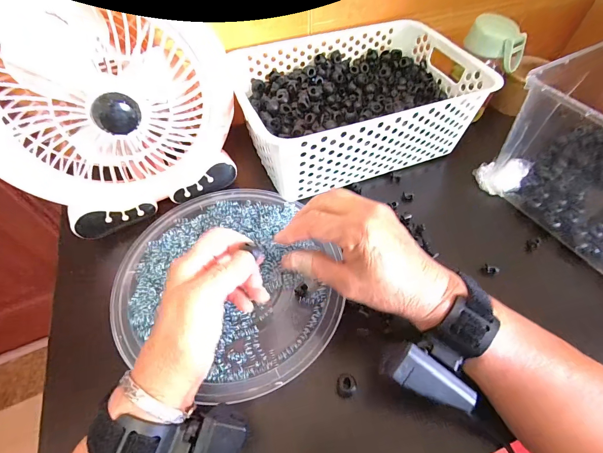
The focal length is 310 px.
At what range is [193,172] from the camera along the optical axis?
0.390 m

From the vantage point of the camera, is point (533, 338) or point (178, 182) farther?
point (178, 182)

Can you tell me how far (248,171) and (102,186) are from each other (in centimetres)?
18.0

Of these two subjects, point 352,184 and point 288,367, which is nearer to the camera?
point 288,367

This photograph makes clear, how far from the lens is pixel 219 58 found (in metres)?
0.341

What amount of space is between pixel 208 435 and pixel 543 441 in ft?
0.812

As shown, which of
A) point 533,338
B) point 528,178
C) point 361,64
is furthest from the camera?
point 361,64

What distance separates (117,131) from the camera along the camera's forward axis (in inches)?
11.87

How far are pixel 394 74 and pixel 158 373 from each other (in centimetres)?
49.6

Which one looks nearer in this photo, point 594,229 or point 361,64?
point 594,229

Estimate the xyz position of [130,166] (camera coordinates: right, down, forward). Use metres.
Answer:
(-0.193, -0.067, 0.352)

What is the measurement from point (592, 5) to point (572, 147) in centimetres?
48.3

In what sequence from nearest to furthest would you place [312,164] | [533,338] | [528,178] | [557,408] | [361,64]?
[557,408] → [533,338] → [312,164] → [528,178] → [361,64]

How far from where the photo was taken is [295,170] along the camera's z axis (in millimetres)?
357

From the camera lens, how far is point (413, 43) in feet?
1.598

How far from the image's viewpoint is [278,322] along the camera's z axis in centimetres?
39.5

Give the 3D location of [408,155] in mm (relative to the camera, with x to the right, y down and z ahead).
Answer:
(144, -96, 423)

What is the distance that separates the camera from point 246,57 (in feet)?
1.424

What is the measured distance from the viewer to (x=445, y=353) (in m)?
0.243

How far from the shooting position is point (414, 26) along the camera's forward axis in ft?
1.557

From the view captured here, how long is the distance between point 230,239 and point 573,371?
0.278 metres

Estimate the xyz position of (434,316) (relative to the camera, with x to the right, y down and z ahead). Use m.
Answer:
(0.099, 0.067, 0.234)

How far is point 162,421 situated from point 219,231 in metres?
0.136
